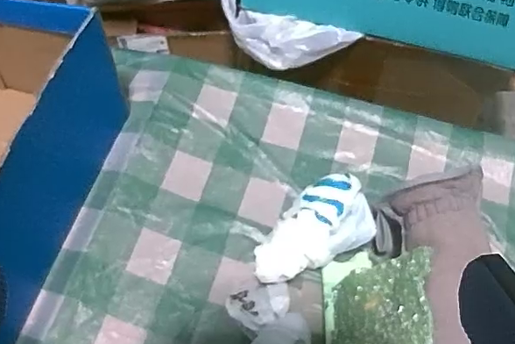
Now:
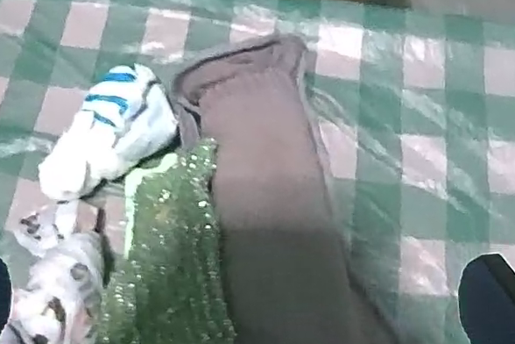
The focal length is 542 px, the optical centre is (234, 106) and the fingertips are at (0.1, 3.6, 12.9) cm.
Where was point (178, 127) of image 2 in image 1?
[377, 231]
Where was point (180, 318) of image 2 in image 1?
out of view
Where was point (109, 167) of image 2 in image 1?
[320, 258]
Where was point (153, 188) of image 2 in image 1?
[363, 281]
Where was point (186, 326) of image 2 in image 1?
out of view
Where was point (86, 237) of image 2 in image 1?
[298, 316]
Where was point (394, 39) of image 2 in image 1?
out of view
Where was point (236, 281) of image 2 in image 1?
out of view
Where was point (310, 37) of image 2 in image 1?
[476, 165]
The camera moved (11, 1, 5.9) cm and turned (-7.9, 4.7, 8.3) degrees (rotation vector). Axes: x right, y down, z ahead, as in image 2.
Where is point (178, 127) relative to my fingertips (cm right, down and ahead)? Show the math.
Match in image 1: (377, 231)
Lens distortion: small
Corrected for the turn = (377, 231) rotated by (7.9, -4.7, -8.3) degrees = (339, 135)
Parallax in x = 339 - 178 = 161 px
Pixels from centre = 339 - 234 = 105 px
Depth = (focal length · move right - pixels from centre · move ahead) / parallax = (542 · 11 - 105 · 5.9) / 161 = (5962 - 619.5) / 161 = 5342.5 / 161 = 33.2 cm
Right of the camera = (x - centre x) · depth / focal length = (178 - 234) · 33.2 / 542 = -3.4 cm
Down from the camera = (y - centre y) · depth / focal length = (127 - 106) · 33.2 / 542 = 1.3 cm
Offset = (right, down, depth) - fingertips = (-3.4, 1.3, 33.2) - (0.1, 3.6, 12.9) = (-3.5, -2.3, 20.3) cm
Between the fingers? no
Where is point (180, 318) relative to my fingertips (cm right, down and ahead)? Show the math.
Match in image 1: out of view, so can't triangulate
Depth ≈ 22.8 cm
Right of the camera ≈ -2.4 cm
Down from the camera ≈ 9.5 cm
Offset = (right, down, depth) - fingertips = (-2.4, 9.5, 22.8) - (0.1, 3.6, 12.9) = (-2.5, 5.9, 9.9) cm
Between the fingers? no
